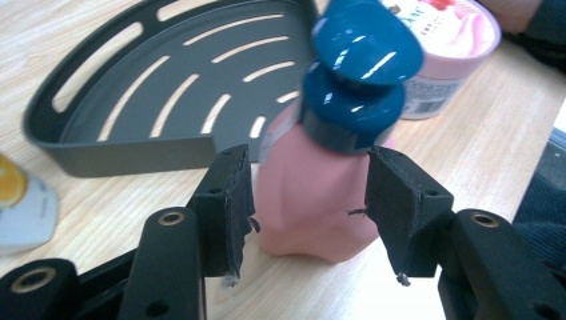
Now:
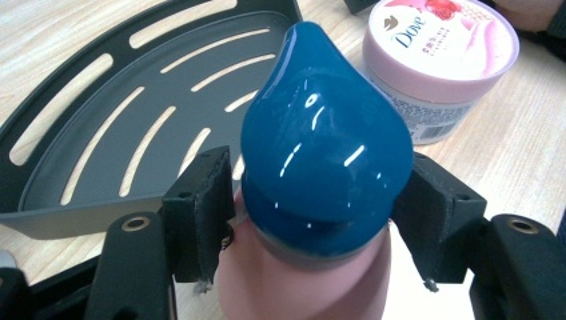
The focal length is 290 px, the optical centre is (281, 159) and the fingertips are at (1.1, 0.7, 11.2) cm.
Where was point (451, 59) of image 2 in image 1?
[445, 41]
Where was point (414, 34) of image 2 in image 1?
[414, 19]
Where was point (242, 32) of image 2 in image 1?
[258, 15]
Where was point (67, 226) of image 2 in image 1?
[103, 163]
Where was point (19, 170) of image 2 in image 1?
[59, 115]
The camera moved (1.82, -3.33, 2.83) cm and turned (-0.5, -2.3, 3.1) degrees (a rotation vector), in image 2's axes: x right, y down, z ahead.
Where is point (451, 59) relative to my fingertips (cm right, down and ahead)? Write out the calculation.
Match in image 1: (445, 41)
Lens distortion: small
With the camera's turn undone = (445, 41) rotated by (0.5, 2.3, -3.1) degrees = (454, 26)
Disparity in y = 26 - 59 = -33 px
Pixels from centre = 26 - 159 = -133 px
Depth = (focal length · move down - pixels from centre · move ahead) / disparity = (290 · (-3.33) - (-133) · 2.83) / (-33) = (-965.7 - (-376.39)) / (-33) = -589.31 / (-33) = 17.9 cm
Right of the camera ≈ 10.6 cm
Down from the camera ≈ -6.3 cm
From the fingertips = (right, down, depth) - fingertips = (10.6, -6.3, 17.9) - (1.1, 0.7, 11.2) = (9.5, -7.0, 6.7) cm
Is that point where the fingertips would close? no
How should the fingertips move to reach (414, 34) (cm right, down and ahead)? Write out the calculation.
Match in image 1: (414, 19)
Lens distortion: small
With the camera's turn undone = (414, 19) rotated by (0.5, 2.3, -3.1) degrees = (421, 6)
Disparity in y = 6 - 34 = -28 px
Pixels from centre = 6 - 159 = -153 px
Depth = (focal length · move down - pixels from centre · move ahead) / disparity = (290 · (-3.33) - (-153) · 2.83) / (-28) = (-965.7 - (-432.99)) / (-28) = -532.71 / (-28) = 19.0 cm
Right of the camera = (x - centre x) · depth / focal length = (414 - 281) · 19.0 / 290 = 8.7 cm
Down from the camera = (y - centre y) · depth / focal length = (34 - 159) · 19.0 / 290 = -8.2 cm
From the fingertips = (right, down, depth) - fingertips = (8.7, -8.2, 19.0) - (1.1, 0.7, 11.2) = (7.6, -8.9, 7.8) cm
Is that point where the fingertips would close? no
